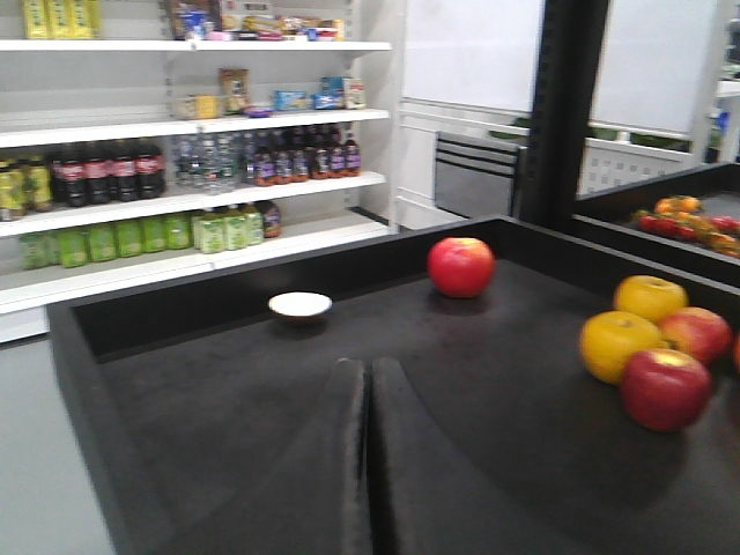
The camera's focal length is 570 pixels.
Ignore everything else; how wide is the lone apple at 460,266, in mm? Answer: 96 millimeters
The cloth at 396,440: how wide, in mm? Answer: not in view
